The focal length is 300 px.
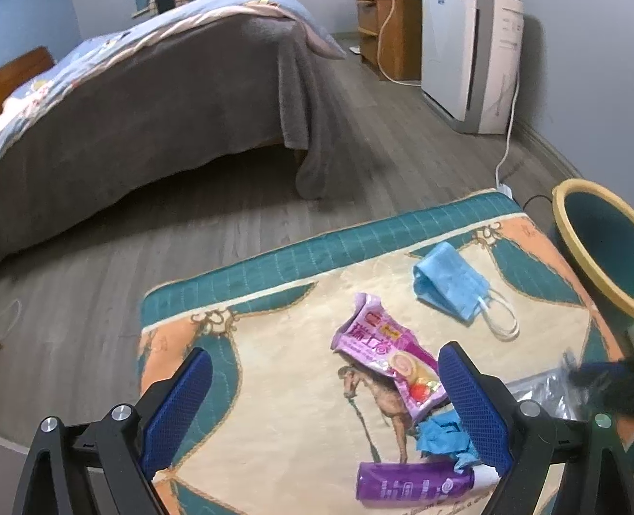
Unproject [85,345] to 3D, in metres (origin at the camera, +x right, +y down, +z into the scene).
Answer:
(-0.580, 0.212, 0.549)

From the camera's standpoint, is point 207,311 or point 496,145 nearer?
point 207,311

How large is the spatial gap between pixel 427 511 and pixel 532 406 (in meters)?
0.19

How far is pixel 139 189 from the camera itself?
3.019 feet

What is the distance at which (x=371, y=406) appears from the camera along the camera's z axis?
22.8cm

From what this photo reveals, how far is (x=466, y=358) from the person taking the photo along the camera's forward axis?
0.295 ft

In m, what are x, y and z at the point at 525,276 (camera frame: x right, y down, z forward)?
(0.233, 0.020, 0.274)

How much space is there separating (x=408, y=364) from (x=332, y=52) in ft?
2.31

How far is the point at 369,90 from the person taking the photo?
126.2 centimetres

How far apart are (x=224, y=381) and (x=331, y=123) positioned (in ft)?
2.37

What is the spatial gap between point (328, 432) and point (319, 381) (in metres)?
0.05

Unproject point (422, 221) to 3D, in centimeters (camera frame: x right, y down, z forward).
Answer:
(12.3, -4.3, 33.1)

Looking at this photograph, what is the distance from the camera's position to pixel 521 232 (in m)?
0.31

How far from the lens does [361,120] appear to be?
3.400 feet

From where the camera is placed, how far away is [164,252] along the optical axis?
70.4 centimetres

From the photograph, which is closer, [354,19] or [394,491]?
[394,491]

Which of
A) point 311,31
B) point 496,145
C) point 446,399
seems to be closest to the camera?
point 446,399

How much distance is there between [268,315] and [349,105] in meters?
1.12

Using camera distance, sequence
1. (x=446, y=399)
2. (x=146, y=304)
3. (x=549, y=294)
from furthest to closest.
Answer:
(x=146, y=304) > (x=549, y=294) > (x=446, y=399)

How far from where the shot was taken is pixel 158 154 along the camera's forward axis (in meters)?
0.66

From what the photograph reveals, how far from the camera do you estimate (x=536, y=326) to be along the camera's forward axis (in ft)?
0.78

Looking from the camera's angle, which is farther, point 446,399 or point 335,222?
point 335,222

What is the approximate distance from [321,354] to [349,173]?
64.6 centimetres
